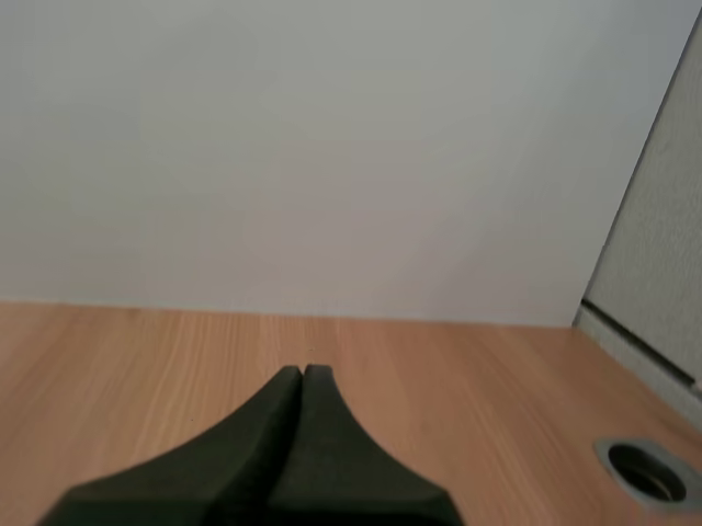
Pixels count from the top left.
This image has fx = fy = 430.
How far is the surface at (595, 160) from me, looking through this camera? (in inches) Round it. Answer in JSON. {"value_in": 22}
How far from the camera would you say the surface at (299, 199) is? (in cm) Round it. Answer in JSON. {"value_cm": 52}
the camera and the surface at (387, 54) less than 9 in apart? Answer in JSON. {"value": false}
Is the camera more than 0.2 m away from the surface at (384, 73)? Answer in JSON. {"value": true}
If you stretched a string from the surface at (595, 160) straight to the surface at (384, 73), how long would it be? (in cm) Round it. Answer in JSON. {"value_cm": 30}
